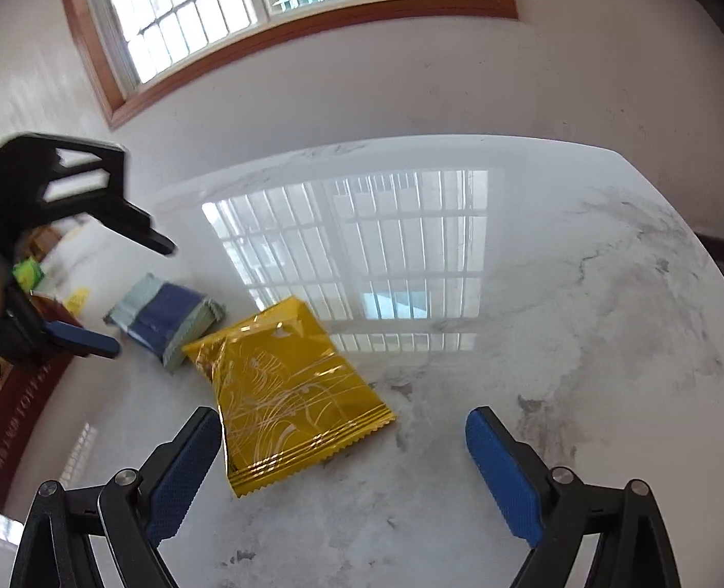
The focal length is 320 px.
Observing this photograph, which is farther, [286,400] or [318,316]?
[318,316]

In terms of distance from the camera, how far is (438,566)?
77mm

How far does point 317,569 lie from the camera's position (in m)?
0.08

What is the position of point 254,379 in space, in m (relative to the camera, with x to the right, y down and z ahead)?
(-0.046, 0.036, 0.128)

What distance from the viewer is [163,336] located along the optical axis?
0.538 ft

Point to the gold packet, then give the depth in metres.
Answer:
(288, 388), 0.127 metres

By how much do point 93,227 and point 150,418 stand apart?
2.188ft

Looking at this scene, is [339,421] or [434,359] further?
[434,359]

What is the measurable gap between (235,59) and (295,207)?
877 millimetres

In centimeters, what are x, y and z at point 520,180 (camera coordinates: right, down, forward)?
(14.4, -10.5, 25.1)

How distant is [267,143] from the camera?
958 mm

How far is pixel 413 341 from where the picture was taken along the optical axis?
0.15 m

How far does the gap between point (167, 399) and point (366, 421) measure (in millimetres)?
119

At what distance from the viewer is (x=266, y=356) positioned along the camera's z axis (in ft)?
0.45

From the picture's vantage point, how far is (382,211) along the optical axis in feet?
0.81

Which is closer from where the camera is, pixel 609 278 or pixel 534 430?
pixel 534 430

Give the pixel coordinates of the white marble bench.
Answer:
[525,331]

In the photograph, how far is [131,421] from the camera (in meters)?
0.14

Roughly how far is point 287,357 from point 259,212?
20.3cm
